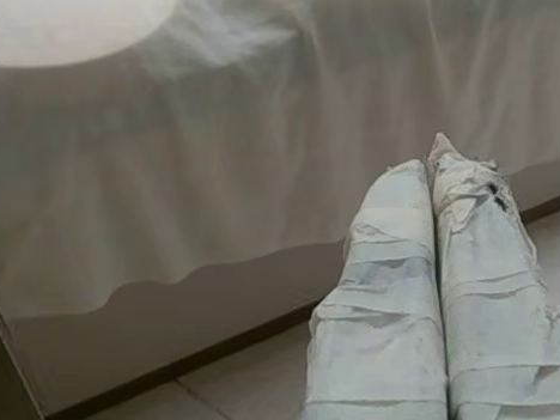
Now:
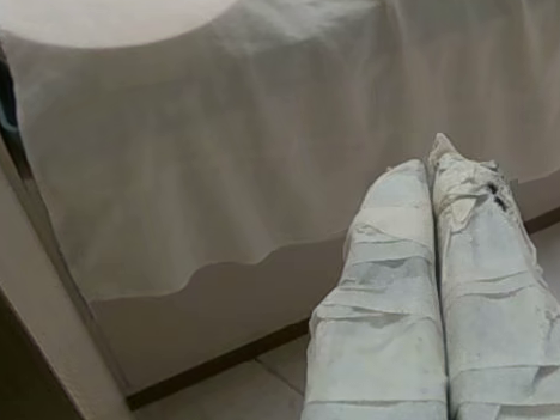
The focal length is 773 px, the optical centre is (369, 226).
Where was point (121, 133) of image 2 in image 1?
[43, 150]
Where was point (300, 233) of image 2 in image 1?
[221, 253]
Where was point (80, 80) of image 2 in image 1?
[3, 98]
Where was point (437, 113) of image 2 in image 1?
[352, 138]
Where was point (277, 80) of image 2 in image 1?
[198, 103]
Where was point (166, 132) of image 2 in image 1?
[88, 150]
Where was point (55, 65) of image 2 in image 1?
out of view
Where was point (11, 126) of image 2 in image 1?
out of view
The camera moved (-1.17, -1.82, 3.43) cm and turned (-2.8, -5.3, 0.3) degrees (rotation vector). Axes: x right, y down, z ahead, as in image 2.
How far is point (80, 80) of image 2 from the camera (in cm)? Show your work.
Same point in image 1: (3, 98)
Lens distortion: small
With the camera's turn undone = (3, 98) rotated by (2.8, 5.3, -0.3) degrees = (84, 66)
Parallax in y = 66 − 80 = -14 px
Pixels from centre = 66 − 226 = -160 px
Depth = (focal length × move down − pixels from centre × move ahead) / parallax = (773 × (-1.82) − (-160) × 3.43) / (-14) = (-1406.86 − (-548.8)) / (-14) = -858.06 / (-14) = 61.3 cm
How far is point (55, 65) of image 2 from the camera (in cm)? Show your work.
Same point in image 1: out of view, so can't triangulate
Estimated depth ≈ 60.8 cm
